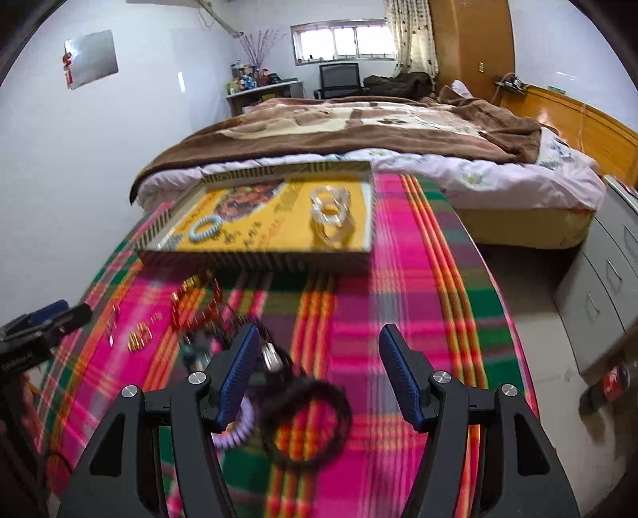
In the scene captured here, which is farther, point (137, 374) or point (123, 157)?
point (123, 157)

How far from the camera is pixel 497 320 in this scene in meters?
0.177

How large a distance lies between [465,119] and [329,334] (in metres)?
1.593

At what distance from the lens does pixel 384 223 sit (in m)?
0.298

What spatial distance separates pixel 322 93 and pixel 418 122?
1750 mm

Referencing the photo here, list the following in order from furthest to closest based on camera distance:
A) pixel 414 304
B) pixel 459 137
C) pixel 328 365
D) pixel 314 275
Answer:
pixel 459 137 > pixel 314 275 > pixel 414 304 > pixel 328 365

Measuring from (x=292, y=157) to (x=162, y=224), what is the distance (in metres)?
0.439

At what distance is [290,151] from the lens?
27.05 inches

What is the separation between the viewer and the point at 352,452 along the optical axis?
5.00 inches

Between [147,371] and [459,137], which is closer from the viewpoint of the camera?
[147,371]

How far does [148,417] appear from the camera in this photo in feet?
0.185

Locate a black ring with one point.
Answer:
[307, 422]

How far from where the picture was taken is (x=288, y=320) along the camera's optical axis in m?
0.213

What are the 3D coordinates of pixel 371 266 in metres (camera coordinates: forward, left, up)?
(0.247, -0.056, 0.001)

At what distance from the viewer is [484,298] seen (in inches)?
7.74

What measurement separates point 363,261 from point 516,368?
0.174 meters

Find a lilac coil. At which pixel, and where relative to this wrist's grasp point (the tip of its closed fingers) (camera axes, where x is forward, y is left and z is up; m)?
[237, 432], offset (0.008, 0.057, -0.079)

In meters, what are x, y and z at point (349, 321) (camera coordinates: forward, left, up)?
(0.204, -0.027, -0.046)

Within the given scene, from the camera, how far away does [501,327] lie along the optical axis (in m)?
0.171
